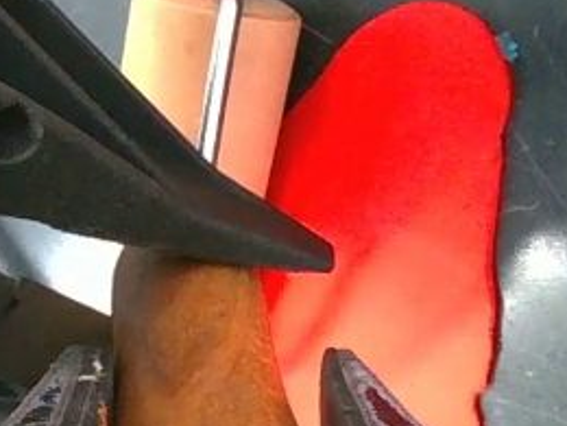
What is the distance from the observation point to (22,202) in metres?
0.129

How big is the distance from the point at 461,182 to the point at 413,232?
18mm

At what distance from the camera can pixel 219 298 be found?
14.8cm

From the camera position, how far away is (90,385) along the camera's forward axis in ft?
0.414

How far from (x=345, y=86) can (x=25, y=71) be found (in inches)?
3.73

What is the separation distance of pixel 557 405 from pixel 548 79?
7.2cm

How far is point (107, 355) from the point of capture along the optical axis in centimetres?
14.6

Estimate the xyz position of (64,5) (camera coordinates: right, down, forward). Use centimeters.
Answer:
(-6.6, -6.3, 28.5)

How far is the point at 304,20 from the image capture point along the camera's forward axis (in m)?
0.234

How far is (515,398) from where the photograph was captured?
21.8 centimetres

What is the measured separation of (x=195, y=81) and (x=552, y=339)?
0.096 metres

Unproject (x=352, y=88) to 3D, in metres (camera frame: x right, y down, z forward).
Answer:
(0.016, -0.030, 0.227)

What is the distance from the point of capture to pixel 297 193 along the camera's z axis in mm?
242

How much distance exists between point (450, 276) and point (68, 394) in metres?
0.120

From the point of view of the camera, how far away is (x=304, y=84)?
0.778ft

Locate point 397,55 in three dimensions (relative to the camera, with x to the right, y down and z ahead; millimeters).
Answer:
(26, -36, 219)

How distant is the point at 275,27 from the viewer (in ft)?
0.661
